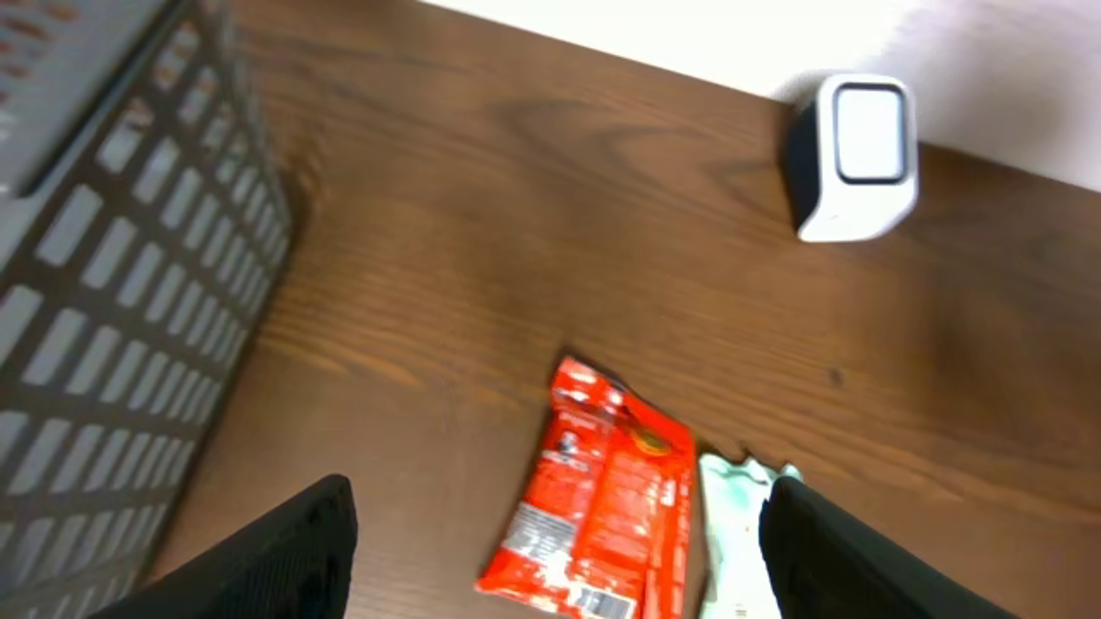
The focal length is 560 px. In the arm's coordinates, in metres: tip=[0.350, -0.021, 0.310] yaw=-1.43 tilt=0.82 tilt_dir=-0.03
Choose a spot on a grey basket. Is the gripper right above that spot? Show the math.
Grey basket: pixel (147, 215)
Where the gripper would land: (467, 511)
Gap right in the image: about -0.137 m
Gap up in the image: about 0.103 m
Image right, in the arm's axes = (cos(yaw), sin(yaw)) = (cos(-1.43), sin(-1.43)) = (0.140, -0.990)
Image up, in the arm's axes = (-sin(yaw), cos(yaw)) = (0.990, 0.140)
Move = gap right * image right + gap up * image up = -0.137 * (0.140, -0.990) + 0.103 * (0.990, 0.140) = (0.083, 0.150) m
Goal = tip + move = (0.350, -0.021) + (0.083, 0.150) = (0.433, 0.129) m
Distance to move = sqrt(0.083^2 + 0.150^2) = 0.171 m
Lined up (within 0.02 m)? 0.171 >= 0.02, so no
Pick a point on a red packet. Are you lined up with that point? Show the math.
Red packet: pixel (590, 559)
Where the gripper would land: (467, 511)
Gap right in the image: about 0.079 m
Gap up in the image: about -0.028 m
Image right, in the arm's axes = (cos(yaw), sin(yaw)) = (cos(-1.43), sin(-1.43)) = (0.140, -0.990)
Image up, in the arm's axes = (-sin(yaw), cos(yaw)) = (0.990, 0.140)
Move = gap right * image right + gap up * image up = 0.079 * (0.140, -0.990) + (-0.028) * (0.990, 0.140) = (-0.017, -0.082) m
Goal = tip + move = (0.350, -0.021) + (-0.017, -0.082) = (0.333, -0.103) m
Distance to move = sqrt((-0.017)^2 + (-0.082)^2) = 0.084 m
Lined up (within 0.02 m)? 0.084 >= 0.02, so no
